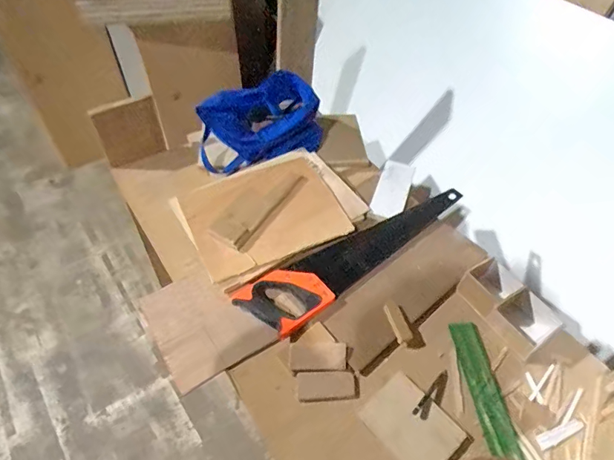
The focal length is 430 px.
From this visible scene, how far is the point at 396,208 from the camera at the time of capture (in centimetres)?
85.5

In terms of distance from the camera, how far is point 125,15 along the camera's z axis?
3.492 ft

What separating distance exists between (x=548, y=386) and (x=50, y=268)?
5.150 ft

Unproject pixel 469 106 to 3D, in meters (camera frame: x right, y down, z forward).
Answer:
(0.442, -0.335, 1.158)

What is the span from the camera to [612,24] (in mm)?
971

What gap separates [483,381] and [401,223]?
315 millimetres

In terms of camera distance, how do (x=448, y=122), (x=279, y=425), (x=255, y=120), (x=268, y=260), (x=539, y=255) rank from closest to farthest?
(x=279, y=425), (x=268, y=260), (x=255, y=120), (x=539, y=255), (x=448, y=122)

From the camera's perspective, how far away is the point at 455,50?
1151mm

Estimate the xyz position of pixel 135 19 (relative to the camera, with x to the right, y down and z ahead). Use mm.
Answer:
(-429, -528, 1099)

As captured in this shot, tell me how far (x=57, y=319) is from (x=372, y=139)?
4.001 ft

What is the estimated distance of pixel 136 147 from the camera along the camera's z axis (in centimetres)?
89.9

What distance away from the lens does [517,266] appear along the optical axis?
3.641 ft

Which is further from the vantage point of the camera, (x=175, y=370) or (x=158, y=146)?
(x=158, y=146)

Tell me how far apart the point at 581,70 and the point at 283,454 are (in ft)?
3.559

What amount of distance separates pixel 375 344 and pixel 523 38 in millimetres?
889

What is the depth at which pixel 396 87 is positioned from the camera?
1.238 meters

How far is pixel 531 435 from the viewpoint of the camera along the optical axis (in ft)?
2.057

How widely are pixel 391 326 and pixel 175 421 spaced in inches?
36.35

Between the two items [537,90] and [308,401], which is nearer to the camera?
[308,401]

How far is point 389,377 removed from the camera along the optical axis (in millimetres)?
677

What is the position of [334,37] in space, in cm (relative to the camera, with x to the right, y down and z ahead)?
(8.2, -56.4, 126.3)

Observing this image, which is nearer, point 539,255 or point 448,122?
point 539,255

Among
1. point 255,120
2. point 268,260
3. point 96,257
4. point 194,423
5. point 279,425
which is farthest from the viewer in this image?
point 96,257
